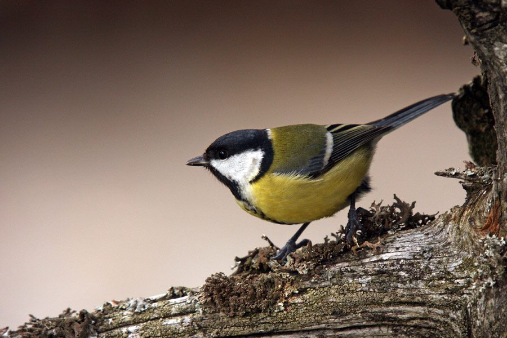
longest extent of the bird @ <303, 169> (millimetres) ... 137
the bird @ <303, 169> width (millimetres) ... 59
